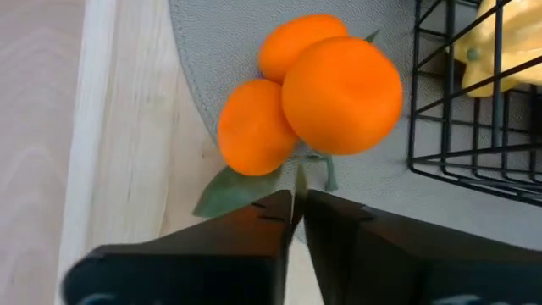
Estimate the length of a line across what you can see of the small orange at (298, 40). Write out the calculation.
Real span ≈ 4.2 cm
Endpoints: (260, 68), (333, 16)
Apparent span = √((333 - 260)² + (68 - 16)²) = 90 px
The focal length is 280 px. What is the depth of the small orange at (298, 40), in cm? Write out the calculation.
Depth = focal length × real span / apparent span = 280 × 4.2 / 90 = 13.1 cm
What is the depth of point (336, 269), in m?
0.070
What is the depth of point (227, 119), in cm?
12.7
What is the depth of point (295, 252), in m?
0.152
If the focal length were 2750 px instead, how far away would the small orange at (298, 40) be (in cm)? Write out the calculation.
Depth = focal length × real span / apparent span = 2750 × 4.2 / 90 = 128.3 cm
